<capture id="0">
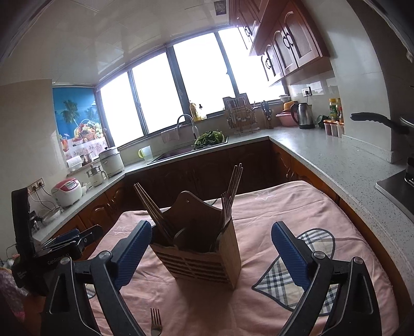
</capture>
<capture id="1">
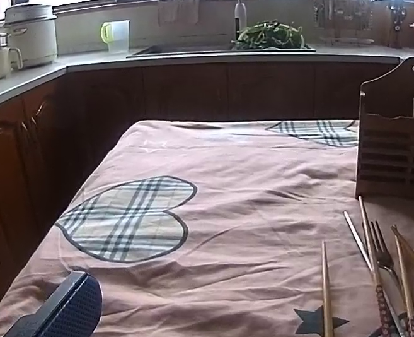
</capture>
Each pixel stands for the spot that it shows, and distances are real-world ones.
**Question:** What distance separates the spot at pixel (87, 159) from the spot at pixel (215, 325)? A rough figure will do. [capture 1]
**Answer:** 159 centimetres

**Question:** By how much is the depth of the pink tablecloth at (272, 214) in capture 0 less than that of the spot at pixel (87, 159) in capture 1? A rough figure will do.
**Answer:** 136 centimetres

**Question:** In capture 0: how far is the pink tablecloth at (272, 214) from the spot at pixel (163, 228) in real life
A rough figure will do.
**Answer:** 29 centimetres

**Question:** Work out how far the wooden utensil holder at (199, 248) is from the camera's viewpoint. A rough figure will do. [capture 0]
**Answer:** 25 centimetres

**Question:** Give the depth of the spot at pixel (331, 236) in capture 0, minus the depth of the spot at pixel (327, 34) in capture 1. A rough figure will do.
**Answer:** -154 centimetres

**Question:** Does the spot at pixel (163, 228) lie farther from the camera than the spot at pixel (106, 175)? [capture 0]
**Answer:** no

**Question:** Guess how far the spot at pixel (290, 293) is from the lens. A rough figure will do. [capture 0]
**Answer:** 19 centimetres

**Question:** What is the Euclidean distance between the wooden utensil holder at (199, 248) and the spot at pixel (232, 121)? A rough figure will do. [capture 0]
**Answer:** 148 centimetres

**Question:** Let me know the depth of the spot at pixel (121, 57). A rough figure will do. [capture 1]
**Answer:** 170 centimetres

